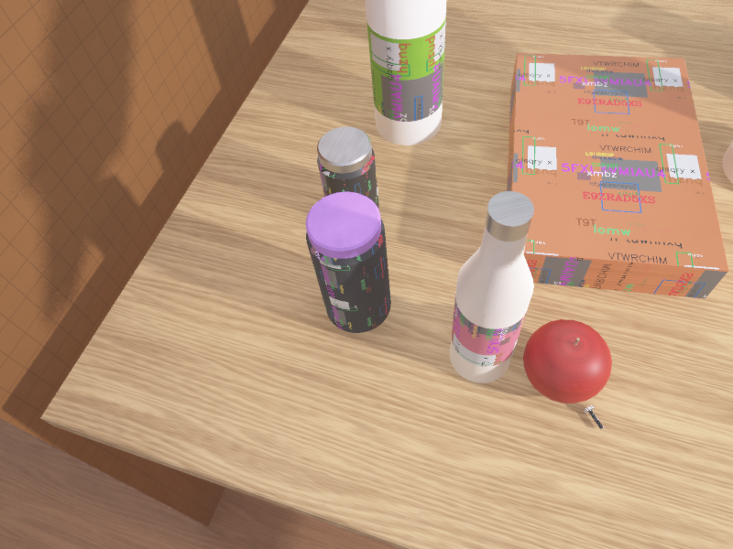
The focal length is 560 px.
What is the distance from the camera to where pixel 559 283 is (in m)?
0.599

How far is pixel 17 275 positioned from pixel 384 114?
451 mm

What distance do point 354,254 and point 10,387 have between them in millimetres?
423

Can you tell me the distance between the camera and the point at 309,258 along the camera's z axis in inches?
25.52

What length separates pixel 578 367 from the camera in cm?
48.2

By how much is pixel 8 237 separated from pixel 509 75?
2.133ft

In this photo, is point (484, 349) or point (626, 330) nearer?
point (484, 349)

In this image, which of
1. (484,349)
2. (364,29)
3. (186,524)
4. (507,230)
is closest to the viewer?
(507,230)

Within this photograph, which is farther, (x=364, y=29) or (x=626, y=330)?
(x=364, y=29)

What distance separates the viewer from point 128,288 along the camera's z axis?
64.6 cm

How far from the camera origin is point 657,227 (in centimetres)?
56.7

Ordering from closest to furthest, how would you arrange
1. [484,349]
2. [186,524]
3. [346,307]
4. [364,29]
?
[484,349], [346,307], [364,29], [186,524]

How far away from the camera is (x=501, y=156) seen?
710 mm

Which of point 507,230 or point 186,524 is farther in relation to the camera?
point 186,524

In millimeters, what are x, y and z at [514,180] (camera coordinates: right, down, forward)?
(161, -102, 615)

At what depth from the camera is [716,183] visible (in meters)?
0.660

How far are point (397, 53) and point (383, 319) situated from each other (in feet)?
0.960

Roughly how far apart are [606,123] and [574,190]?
112 mm

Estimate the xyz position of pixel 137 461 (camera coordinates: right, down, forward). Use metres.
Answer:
(-0.358, 0.293, 0.883)

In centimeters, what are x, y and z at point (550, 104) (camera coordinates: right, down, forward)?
(22.0, -20.3, 67.5)

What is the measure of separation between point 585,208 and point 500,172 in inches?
5.41

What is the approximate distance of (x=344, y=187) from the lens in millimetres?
604

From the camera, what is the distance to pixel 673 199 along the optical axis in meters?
0.584
